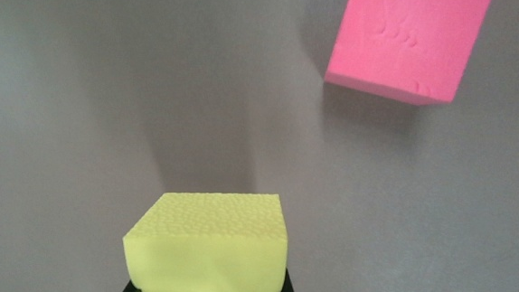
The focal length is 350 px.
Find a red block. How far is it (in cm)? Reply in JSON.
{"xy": [412, 23], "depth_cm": 16.5}
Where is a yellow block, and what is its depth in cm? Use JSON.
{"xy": [206, 282], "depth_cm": 12.9}
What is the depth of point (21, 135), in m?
0.289
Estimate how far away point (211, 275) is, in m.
0.129
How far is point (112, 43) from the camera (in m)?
0.260
